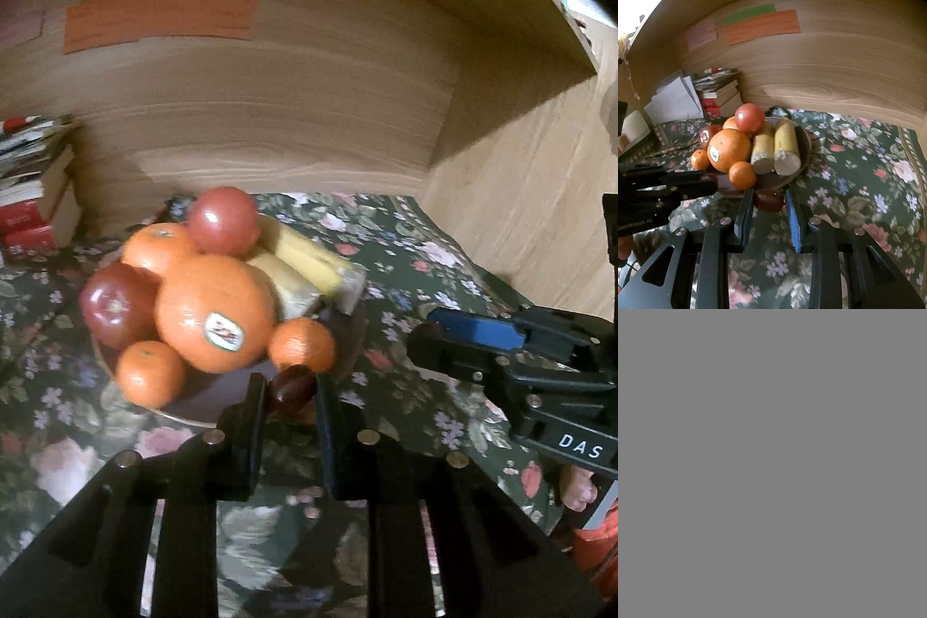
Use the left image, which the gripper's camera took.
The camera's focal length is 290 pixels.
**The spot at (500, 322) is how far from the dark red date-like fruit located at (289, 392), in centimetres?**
Around 11.8 centimeters

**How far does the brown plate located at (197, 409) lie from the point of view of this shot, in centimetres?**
Around 13.8 centimeters

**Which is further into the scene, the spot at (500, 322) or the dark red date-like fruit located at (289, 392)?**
The spot at (500, 322)

